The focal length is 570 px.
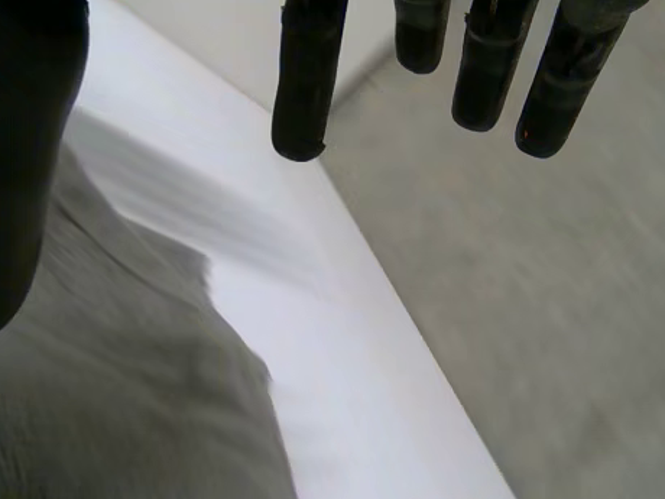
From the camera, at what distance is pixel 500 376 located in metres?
0.638

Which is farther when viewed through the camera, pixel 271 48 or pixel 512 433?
pixel 271 48

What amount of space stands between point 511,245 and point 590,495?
278mm

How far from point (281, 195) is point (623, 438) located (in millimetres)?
436

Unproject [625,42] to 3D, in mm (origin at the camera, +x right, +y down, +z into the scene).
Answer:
(335, -237, 673)

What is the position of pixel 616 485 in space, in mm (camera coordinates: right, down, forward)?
(272, 226, 544)

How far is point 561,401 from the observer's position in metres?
0.595

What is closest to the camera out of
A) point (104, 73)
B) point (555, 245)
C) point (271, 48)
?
point (104, 73)

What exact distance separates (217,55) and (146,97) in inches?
9.36

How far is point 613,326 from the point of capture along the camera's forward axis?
58.9 centimetres

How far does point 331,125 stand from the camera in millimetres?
914

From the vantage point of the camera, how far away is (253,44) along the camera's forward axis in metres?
0.782

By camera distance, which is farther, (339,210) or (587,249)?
(339,210)

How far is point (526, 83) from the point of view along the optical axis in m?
0.732

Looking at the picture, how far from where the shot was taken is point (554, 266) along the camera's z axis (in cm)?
64.2

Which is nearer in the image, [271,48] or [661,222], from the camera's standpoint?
[661,222]

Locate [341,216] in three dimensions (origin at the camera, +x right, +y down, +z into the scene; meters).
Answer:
(0.012, -0.045, 0.793)

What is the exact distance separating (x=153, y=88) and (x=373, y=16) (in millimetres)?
379

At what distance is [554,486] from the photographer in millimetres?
574

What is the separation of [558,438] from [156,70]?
1.906 feet

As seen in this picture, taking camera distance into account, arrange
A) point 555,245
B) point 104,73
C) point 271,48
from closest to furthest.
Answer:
point 104,73 < point 555,245 < point 271,48

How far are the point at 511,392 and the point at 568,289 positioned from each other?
0.420ft

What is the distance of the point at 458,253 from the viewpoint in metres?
0.714
